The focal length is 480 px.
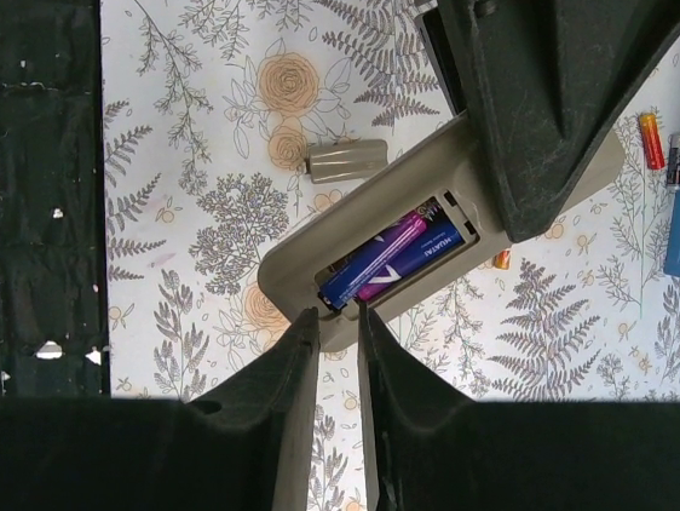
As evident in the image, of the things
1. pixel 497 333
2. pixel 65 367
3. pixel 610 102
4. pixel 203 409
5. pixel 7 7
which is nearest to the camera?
pixel 203 409

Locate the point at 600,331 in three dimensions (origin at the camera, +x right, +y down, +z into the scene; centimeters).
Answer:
(21.5, 6.2, 38.8)

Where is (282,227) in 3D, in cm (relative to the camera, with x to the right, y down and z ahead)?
(-3.9, -1.9, 32.4)

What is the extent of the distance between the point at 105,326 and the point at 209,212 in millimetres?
104

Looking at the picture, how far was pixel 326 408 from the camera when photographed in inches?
13.90

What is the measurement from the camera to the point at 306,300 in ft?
0.567

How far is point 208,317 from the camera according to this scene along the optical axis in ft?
1.067

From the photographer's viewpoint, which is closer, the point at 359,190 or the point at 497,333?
the point at 359,190

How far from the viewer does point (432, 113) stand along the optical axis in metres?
0.330

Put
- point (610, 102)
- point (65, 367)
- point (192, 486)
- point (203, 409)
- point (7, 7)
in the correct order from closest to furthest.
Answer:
1. point (192, 486)
2. point (203, 409)
3. point (610, 102)
4. point (7, 7)
5. point (65, 367)

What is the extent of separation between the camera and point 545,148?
140 millimetres

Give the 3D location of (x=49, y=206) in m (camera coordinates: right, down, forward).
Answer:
(-0.183, -0.031, 0.297)

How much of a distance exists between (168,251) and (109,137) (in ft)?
0.259

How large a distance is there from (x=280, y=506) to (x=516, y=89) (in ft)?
0.391

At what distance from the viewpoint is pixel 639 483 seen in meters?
0.031

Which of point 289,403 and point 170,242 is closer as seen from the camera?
point 289,403

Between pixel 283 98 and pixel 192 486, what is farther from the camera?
pixel 283 98

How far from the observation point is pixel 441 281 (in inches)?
6.79

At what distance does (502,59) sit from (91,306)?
0.958ft

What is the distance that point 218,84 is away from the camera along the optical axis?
301 mm

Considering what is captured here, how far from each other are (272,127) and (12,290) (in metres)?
0.196

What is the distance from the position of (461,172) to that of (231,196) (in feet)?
0.643

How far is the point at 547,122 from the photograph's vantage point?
13.7 centimetres
